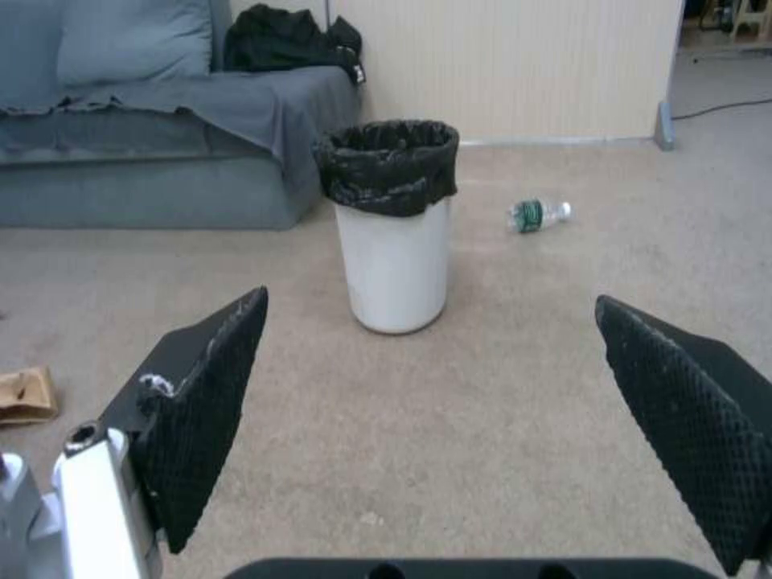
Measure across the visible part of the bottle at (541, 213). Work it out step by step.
Real span ≈ 17.1 cm
Edges: (508, 219), (571, 209)
Span in pixels = √((571 - 508)² + (219 - 209)²) = 64 px
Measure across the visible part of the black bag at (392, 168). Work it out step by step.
Real span ≈ 22.8 cm
Edges: (319, 168), (454, 168)
Span in pixels = 454 - 319 = 135 px
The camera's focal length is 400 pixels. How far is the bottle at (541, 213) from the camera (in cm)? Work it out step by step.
Distance from the camera = focal length · real span / span in pixels = 400 · 17.1 / 64 = 106.9 cm
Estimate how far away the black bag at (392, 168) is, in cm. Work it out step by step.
Distance from the camera = focal length · real span / span in pixels = 400 · 22.8 / 135 = 67.6 cm
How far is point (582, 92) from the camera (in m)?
1.555
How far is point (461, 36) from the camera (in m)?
1.567
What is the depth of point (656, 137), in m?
1.489
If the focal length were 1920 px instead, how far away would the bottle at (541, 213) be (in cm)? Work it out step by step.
Distance from the camera = focal length · real span / span in pixels = 1920 · 17.1 / 64 = 513.0 cm
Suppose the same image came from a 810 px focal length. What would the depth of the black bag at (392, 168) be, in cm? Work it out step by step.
Distance from the camera = focal length · real span / span in pixels = 810 · 22.8 / 135 = 136.8 cm
